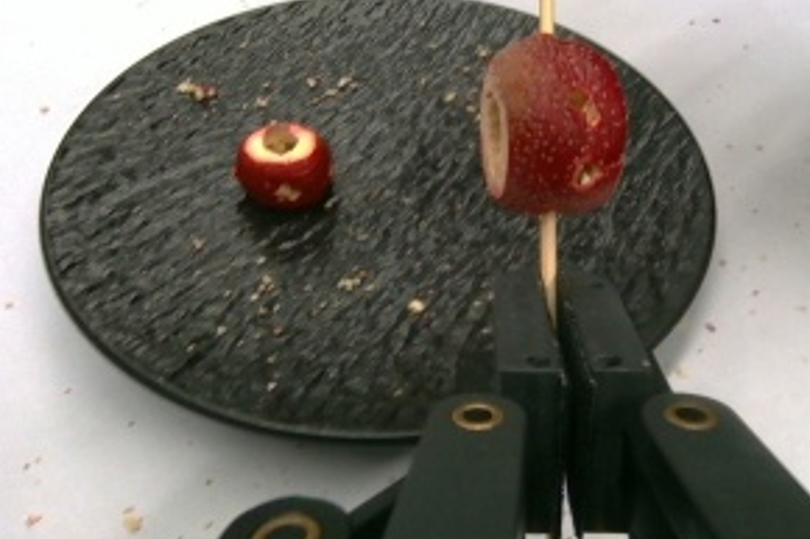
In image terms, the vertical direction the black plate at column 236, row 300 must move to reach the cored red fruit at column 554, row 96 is up.
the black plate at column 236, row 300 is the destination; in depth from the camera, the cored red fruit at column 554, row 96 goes farther
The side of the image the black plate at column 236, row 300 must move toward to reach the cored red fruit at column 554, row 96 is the right.
